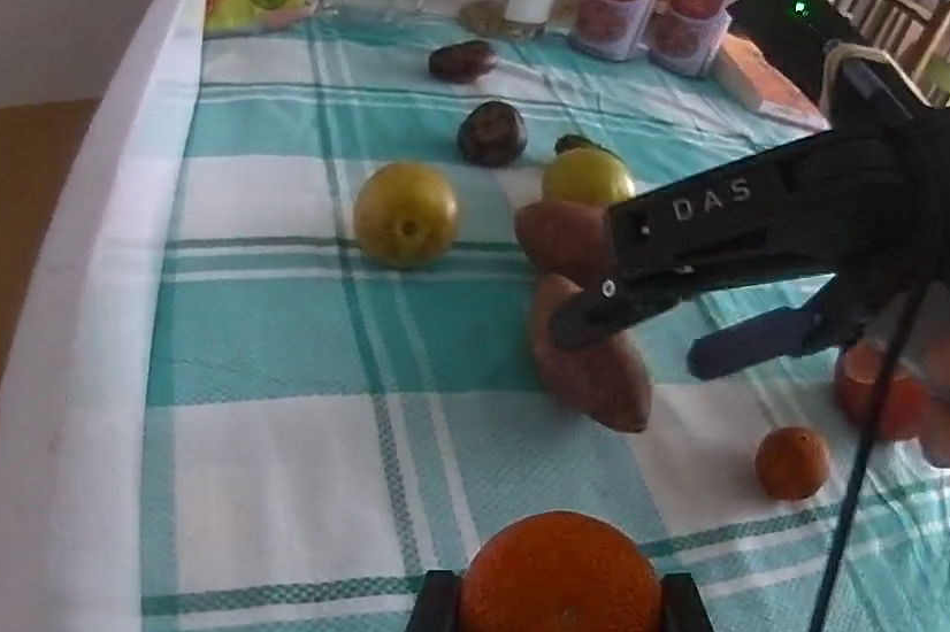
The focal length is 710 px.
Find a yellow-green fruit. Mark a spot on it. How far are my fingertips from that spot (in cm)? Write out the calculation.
Where the fingertips would meet: pixel (552, 596), depth ≈ 13.1 cm
Yellow-green fruit: pixel (405, 217), depth ≈ 29.3 cm
Forward = object depth − fingertip depth = 29.3 − 13.1 = 16.2 cm
Right of the fingertips ≈ -6.3 cm
Down from the fingertips ≈ -11.8 cm
Total distance = √(forward² + right² + down²) = √(16.2² + (-6.3)² + (-11.8)²) = 21.0 cm
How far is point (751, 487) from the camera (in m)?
0.29
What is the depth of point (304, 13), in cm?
44.6
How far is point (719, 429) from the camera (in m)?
0.31
